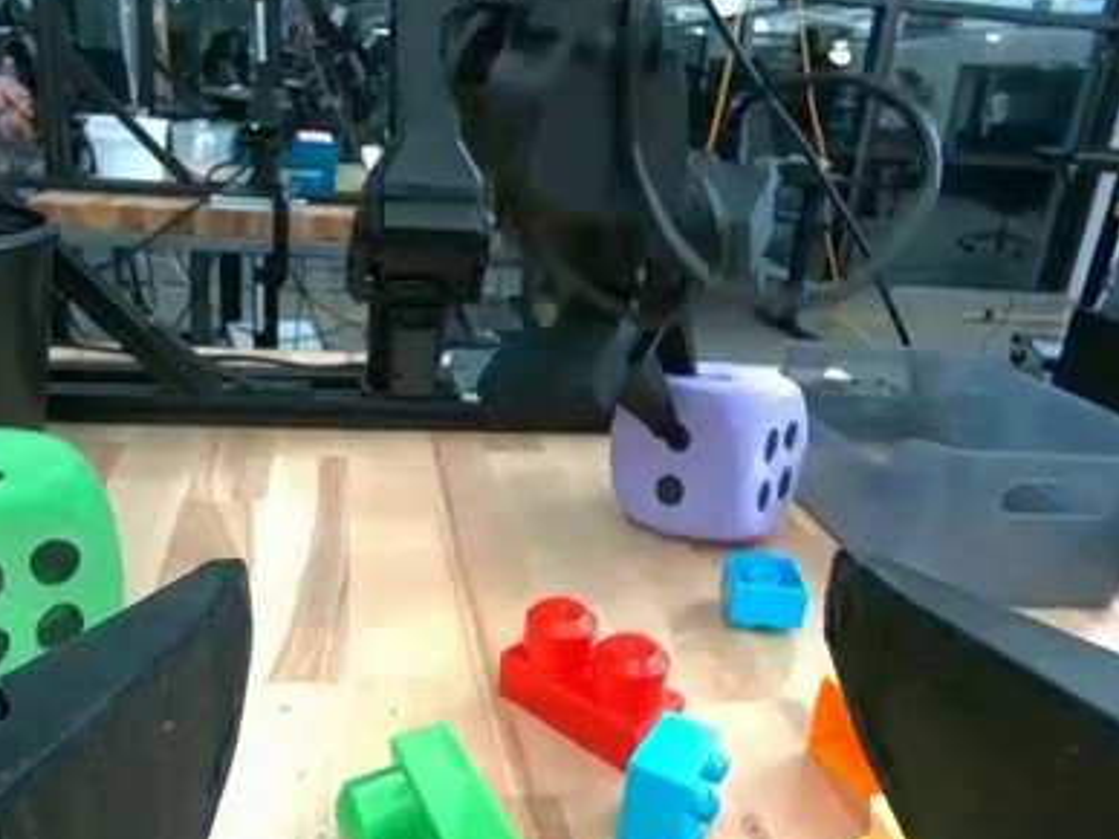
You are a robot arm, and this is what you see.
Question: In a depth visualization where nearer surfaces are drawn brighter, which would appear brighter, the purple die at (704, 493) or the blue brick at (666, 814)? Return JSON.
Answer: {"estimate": "the blue brick"}

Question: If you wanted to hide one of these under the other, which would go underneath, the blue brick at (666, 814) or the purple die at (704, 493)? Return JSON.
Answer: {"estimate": "the blue brick"}

